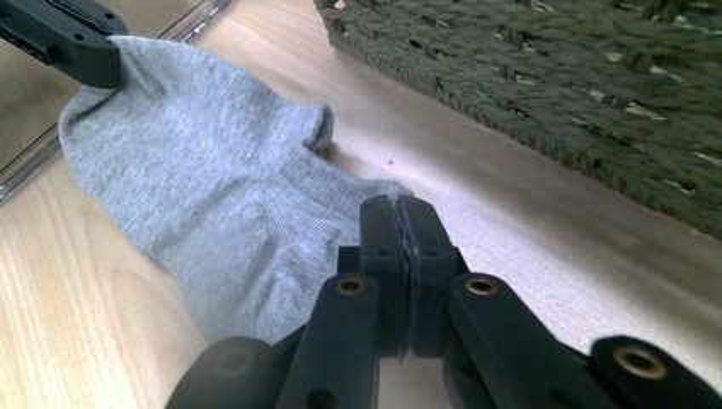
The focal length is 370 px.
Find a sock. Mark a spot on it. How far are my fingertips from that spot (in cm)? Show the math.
Where the fingertips would meet: at (389, 231), depth ≈ 11.2 cm
Sock: at (205, 171), depth ≈ 12.6 cm
Ahead = object depth - fingertip depth = 12.6 - 11.2 = 1.4 cm
Right of the fingertips ≈ -6.2 cm
Down from the fingertips ≈ -2.0 cm
Distance = sqrt(ahead^2 + right^2 + down^2) = sqrt(1.4^2 + (-6.2)^2 + (-2.0)^2) = 6.7 cm
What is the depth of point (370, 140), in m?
0.139
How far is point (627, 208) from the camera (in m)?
0.103
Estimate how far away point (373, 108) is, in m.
0.146
